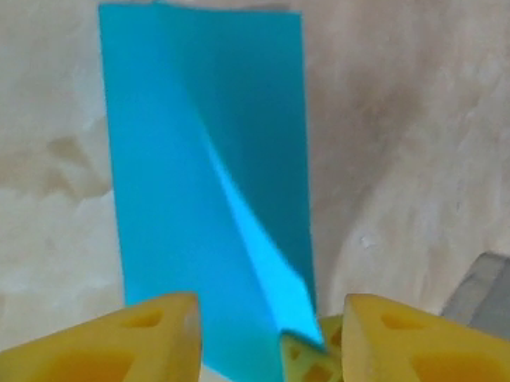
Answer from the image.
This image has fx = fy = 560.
The estimate for the length of the teal-blue paper sheet is 14.1 cm.
The picture puts the teal-blue paper sheet at a depth of 20.5 cm.
